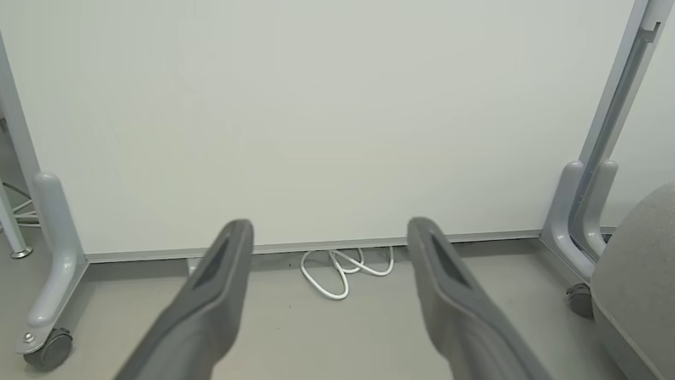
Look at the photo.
Where along the depth axis is point (343, 63), counting from the camera (meters)? Just the number.
0.649

Distance of point (397, 154) from the lens (meters)? Just the number.
0.741

Looking at this photo, is point (549, 312) or point (66, 355) farther from where the picture was taken?
point (549, 312)

What depth would a depth sensor at the camera report for point (333, 338) (meters)? Just the number.
0.707

What's the camera depth reading for point (12, 359) (meters)? Just the number.
0.639

What's the camera's distance to point (656, 96) (meters)? Just the number.
0.758

